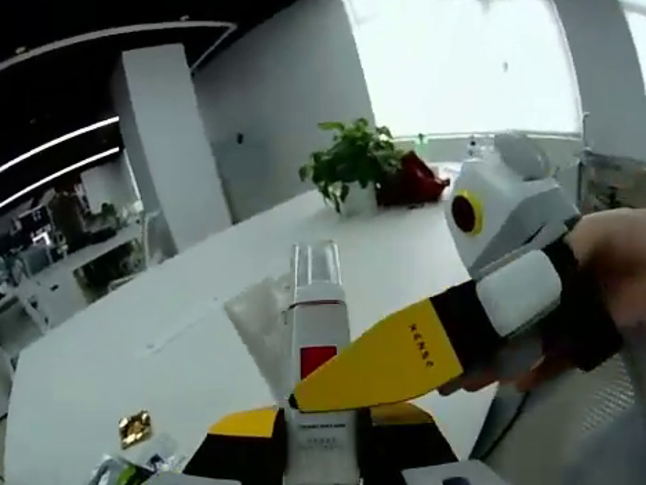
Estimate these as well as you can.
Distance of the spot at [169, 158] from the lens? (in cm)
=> 256.6cm
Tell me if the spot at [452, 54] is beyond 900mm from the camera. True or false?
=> true
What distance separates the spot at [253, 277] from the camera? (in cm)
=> 76.0cm
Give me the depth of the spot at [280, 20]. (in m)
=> 2.431m
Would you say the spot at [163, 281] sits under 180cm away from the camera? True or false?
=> true
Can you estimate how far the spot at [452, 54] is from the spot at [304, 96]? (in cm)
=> 150.4cm
